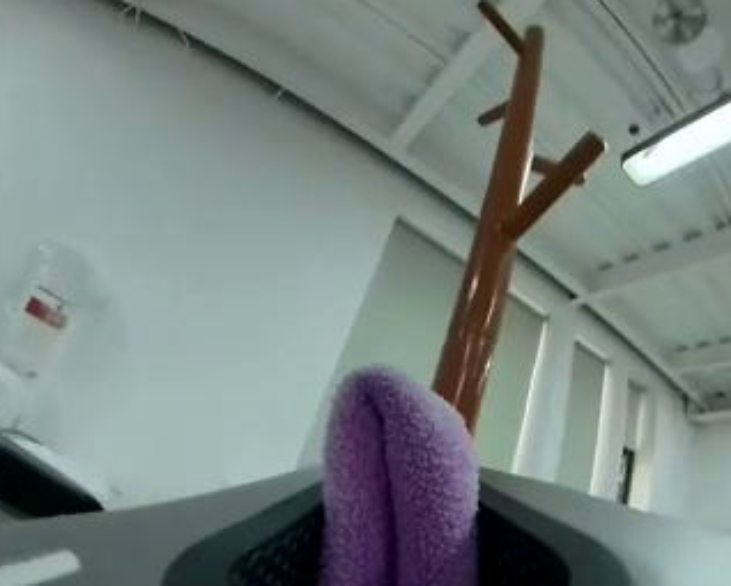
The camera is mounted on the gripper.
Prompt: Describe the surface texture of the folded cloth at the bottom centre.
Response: The cloth has a soft, fuzzy, towel-like texture.

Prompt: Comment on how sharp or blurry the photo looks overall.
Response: Somewhat soft and blurry

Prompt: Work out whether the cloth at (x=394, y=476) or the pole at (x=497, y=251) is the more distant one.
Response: the pole

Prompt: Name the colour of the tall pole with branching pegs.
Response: Reddish brown

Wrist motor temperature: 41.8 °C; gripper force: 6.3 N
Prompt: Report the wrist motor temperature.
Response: 41.8 °C

